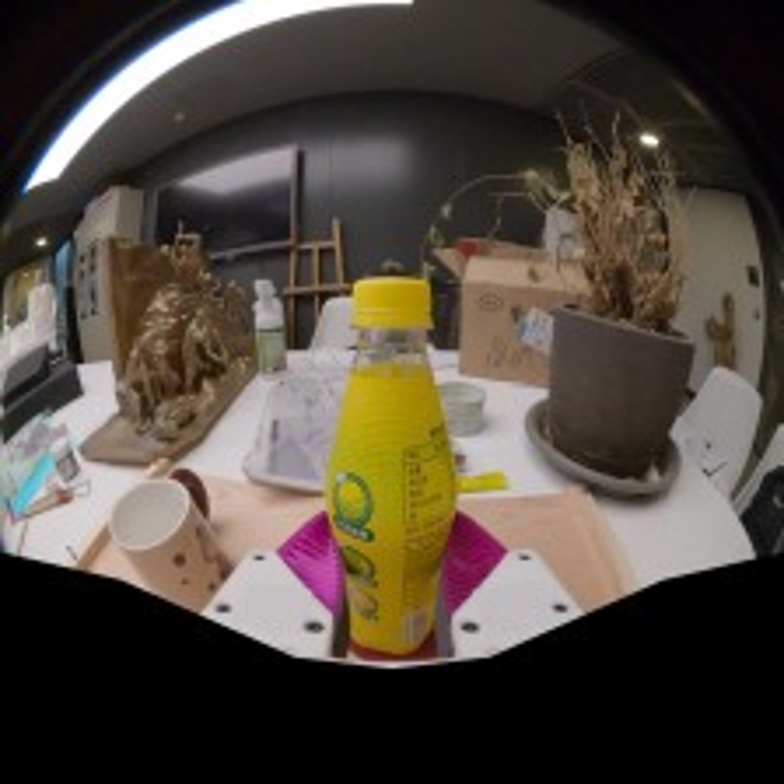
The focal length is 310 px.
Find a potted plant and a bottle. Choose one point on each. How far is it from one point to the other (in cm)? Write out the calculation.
Potted plant: at (617, 362), depth ~ 26.1 cm
Bottle: at (390, 488), depth ~ 9.9 cm
Difference across the image ~ 25.0 cm
Depth difference = 26.1 - 9.9 = 16.2 cm
Total distance = sqrt(difference across the image**2 + depth difference**2) = sqrt(25.0**2 + 16.2**2) = 29.8 cm
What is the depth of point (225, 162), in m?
1.723
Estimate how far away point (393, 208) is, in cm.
203.1
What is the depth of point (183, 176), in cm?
176.1
